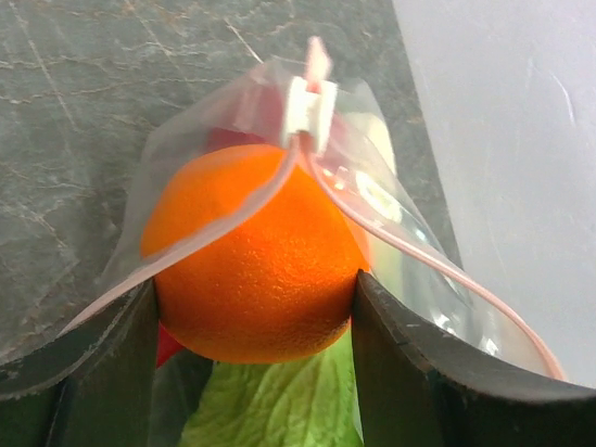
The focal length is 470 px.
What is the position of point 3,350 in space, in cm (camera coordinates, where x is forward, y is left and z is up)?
(16.4, 10.9, -4.7)

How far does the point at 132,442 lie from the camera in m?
0.10

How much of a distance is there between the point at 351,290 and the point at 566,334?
1.960ft

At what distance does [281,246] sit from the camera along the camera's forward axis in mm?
126

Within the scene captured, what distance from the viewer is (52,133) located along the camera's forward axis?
200 millimetres

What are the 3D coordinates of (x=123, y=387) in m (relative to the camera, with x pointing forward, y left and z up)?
(0.093, 0.036, -0.034)

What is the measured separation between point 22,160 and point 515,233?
0.61m

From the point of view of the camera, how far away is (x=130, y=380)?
0.321 feet

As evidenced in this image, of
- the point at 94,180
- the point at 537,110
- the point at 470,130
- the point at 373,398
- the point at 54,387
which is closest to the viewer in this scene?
the point at 54,387

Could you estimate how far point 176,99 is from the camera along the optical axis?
27.1 cm

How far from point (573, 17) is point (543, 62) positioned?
0.06 m

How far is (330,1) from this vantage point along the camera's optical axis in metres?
0.49

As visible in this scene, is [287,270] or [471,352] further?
[287,270]

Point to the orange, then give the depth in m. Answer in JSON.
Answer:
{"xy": [258, 253], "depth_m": 0.124}

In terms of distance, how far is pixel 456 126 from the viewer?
2.224ft

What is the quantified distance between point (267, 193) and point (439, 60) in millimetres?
636

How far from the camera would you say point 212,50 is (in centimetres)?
31.0
